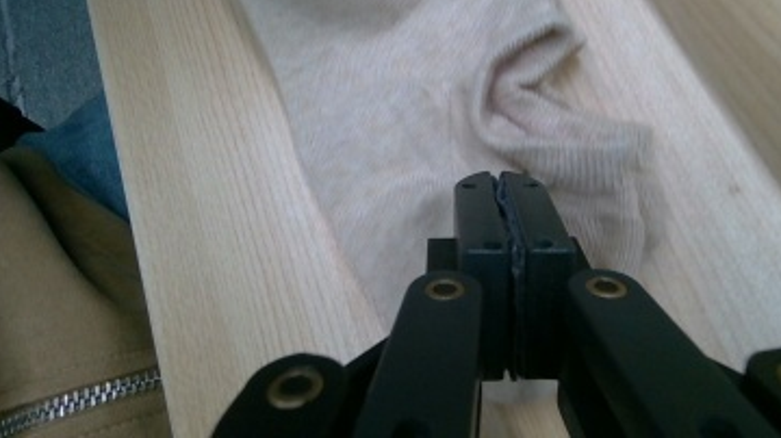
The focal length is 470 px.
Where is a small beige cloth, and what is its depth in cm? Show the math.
Pixel: (413, 27)
Edges: (295, 142), (575, 36)
Span in pixels = √((575 − 295)² + (142 − 36)²) = 299 px
Actual span ≈ 8.8 cm
Depth = focal length × actual span / span in pixels = 470 × 8.8 / 299 = 13.8 cm
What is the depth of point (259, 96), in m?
0.15
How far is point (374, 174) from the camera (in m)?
0.13
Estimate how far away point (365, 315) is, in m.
0.12
